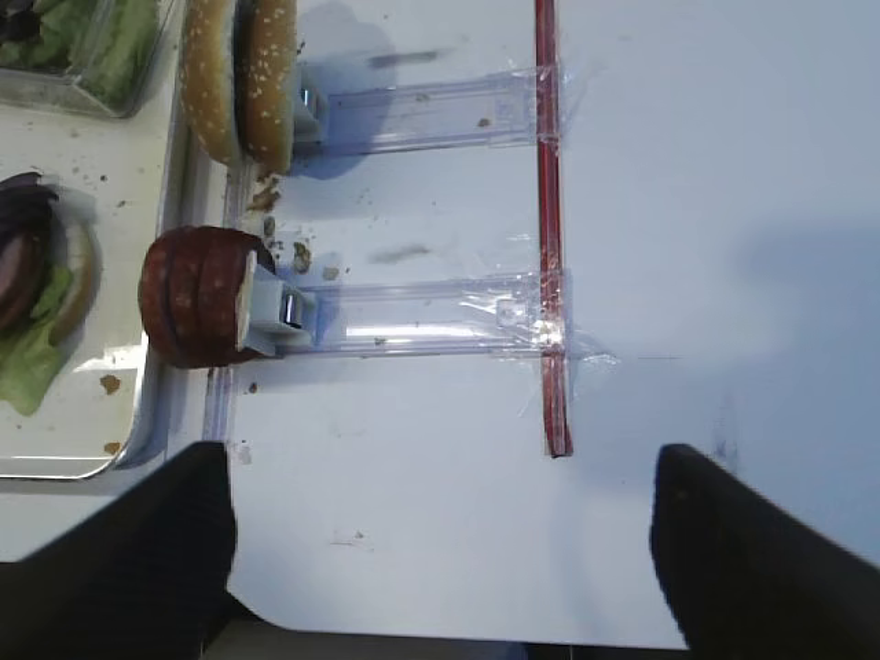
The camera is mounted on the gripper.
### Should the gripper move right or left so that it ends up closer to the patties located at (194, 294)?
left

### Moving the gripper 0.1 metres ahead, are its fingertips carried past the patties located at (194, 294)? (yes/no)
no

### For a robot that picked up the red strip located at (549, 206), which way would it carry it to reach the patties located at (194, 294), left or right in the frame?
left

